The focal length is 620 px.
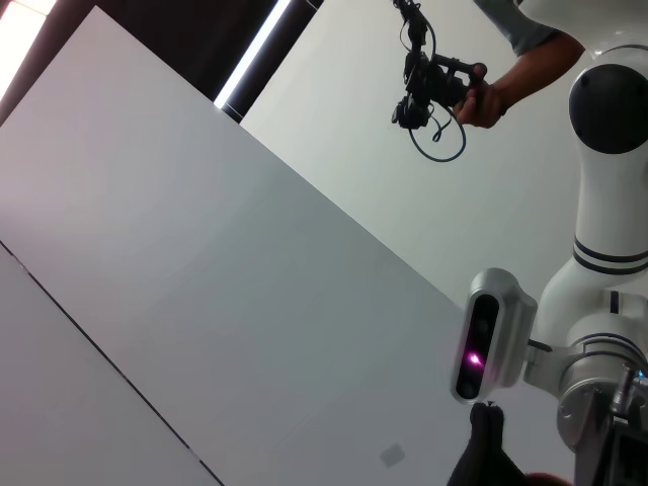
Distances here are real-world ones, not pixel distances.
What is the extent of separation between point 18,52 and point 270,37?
5.976 ft

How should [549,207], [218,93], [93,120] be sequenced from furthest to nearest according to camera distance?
[218,93]
[549,207]
[93,120]

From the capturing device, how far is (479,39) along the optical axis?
267.2 cm

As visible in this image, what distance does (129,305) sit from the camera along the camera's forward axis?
94.7 centimetres

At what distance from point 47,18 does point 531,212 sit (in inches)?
95.60

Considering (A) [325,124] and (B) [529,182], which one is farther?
(A) [325,124]

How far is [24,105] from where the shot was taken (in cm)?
106.0

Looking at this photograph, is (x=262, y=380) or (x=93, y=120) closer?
(x=262, y=380)

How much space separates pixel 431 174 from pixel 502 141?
0.32 m

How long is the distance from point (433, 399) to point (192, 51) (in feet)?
11.53

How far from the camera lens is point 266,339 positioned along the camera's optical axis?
2.876ft

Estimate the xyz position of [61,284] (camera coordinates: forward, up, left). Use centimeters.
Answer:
(98.7, -6.0, 40.6)

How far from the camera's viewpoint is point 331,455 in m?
0.83

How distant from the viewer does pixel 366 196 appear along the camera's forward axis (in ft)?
9.22

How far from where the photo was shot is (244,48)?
428.8cm

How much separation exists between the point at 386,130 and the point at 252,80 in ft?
6.02

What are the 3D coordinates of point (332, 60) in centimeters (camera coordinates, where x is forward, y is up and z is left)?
(302.6, 91.0, -7.6)

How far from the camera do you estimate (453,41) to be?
274.9 centimetres

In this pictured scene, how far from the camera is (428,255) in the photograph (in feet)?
8.65

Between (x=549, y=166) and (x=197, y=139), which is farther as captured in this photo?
(x=549, y=166)

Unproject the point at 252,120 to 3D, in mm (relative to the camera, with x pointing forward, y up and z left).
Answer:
(3176, 645, 332)

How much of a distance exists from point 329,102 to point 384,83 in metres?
0.28

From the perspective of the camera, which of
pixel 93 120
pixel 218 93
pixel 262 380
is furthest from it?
pixel 218 93
